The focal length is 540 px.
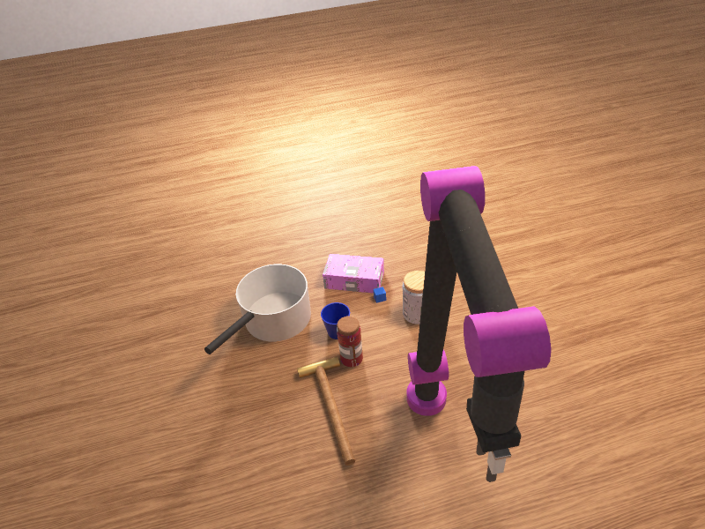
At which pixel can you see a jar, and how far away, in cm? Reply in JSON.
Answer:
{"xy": [412, 295], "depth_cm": 145.0}

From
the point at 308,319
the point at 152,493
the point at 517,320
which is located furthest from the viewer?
the point at 308,319

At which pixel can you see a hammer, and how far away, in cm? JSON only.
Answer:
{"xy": [330, 403], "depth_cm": 132.5}

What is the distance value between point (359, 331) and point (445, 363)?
24.4 cm

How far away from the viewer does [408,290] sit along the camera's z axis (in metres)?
1.454

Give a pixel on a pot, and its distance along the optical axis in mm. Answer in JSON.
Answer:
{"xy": [270, 298], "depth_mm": 1638}

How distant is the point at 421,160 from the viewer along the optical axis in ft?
7.096

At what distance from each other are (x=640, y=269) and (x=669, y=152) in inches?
28.99

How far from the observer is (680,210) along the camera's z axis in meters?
1.826

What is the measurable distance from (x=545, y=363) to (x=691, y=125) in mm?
2104

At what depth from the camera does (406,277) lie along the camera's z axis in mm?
1475

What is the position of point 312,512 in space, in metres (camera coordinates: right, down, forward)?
(-0.086, 0.530, 1.156)

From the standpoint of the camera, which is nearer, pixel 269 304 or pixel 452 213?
pixel 452 213

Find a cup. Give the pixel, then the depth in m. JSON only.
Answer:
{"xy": [333, 316], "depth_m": 1.528}

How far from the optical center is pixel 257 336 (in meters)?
1.519

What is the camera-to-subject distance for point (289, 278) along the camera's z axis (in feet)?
5.273

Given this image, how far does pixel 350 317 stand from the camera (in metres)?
1.372

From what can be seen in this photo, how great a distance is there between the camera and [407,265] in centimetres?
171.1

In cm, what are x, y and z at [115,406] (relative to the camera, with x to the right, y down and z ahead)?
(-60.9, 36.4, 139.1)

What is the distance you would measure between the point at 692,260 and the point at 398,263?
889mm
